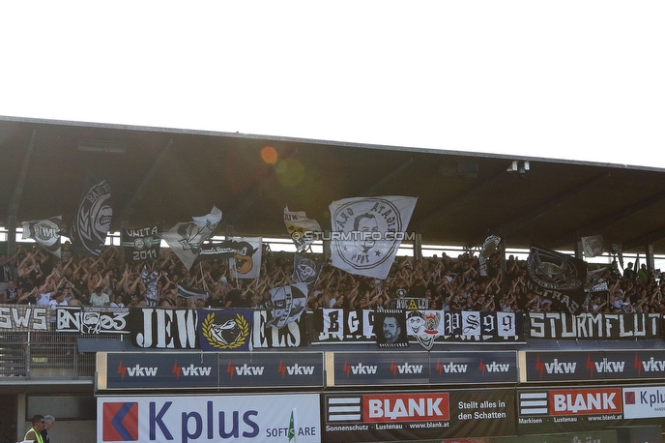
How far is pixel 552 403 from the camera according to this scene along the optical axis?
83.9 ft

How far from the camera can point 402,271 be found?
98.8 ft

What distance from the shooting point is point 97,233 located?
25151 millimetres

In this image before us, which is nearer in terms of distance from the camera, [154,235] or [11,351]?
[11,351]

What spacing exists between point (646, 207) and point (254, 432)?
17.8 metres

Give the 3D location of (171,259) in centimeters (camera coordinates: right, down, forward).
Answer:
(-485, 115, 2735)

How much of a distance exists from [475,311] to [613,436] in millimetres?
5123

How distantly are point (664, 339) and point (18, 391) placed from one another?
19610mm

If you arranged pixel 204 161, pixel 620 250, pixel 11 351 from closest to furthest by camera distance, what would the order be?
1. pixel 11 351
2. pixel 204 161
3. pixel 620 250

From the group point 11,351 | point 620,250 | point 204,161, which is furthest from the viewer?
point 620,250

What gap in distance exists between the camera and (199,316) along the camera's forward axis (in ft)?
76.5

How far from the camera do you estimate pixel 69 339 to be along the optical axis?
22.2 metres

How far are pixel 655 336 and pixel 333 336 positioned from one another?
11.2m

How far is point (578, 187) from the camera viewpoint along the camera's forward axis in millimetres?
30389

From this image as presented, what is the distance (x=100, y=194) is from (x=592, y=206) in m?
17.6

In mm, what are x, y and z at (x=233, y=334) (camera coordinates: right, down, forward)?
(-2576, 2931, 23511)

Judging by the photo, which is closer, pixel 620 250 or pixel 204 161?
pixel 204 161

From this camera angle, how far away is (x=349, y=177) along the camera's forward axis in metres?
28.3

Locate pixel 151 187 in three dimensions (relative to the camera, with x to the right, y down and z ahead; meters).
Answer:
(-5.55, -1.05, 27.81)

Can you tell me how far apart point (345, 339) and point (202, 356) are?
14.0ft

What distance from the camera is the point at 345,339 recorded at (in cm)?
2484

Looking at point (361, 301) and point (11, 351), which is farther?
point (361, 301)

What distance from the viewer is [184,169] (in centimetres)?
2658
